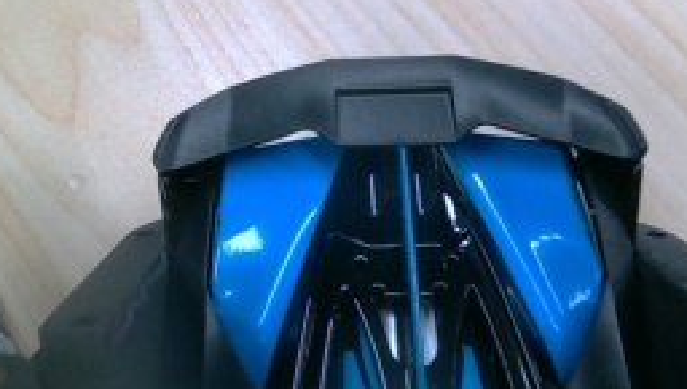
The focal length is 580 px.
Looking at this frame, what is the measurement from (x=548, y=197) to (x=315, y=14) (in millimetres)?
80

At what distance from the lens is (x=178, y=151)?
3.03 inches

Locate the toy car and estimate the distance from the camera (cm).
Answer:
(403, 301), 7.1 cm

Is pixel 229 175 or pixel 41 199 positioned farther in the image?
pixel 41 199

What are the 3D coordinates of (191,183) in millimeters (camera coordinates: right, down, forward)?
(-20, -1, 77)

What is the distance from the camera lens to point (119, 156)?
0.119 meters

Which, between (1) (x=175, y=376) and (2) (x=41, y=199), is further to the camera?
(2) (x=41, y=199)

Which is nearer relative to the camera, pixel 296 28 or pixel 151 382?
pixel 151 382

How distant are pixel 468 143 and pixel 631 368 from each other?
0.114ft

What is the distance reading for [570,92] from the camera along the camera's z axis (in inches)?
3.00

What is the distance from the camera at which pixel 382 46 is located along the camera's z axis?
5.15 inches

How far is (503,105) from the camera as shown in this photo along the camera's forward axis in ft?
0.249

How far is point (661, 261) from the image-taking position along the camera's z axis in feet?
0.247

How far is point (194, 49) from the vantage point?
0.130 metres

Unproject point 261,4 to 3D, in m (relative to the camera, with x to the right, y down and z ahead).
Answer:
(-0.019, -0.044, 0.136)

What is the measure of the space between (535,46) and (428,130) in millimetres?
69

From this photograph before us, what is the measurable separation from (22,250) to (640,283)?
10.6 centimetres

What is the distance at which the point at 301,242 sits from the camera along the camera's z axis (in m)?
0.072
